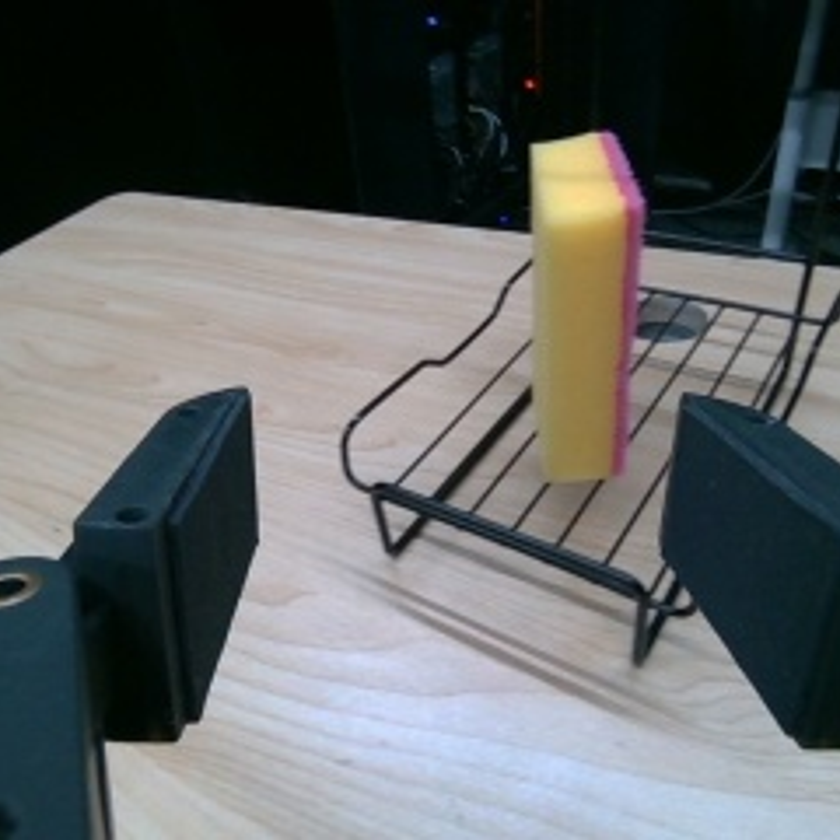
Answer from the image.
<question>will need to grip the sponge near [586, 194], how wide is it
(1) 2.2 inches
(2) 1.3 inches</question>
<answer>2</answer>
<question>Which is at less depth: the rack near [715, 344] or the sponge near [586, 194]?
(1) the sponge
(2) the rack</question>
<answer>1</answer>
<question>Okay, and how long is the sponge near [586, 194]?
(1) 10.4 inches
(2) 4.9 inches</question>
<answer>2</answer>
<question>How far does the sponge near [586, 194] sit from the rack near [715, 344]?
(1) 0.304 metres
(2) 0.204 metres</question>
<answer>2</answer>
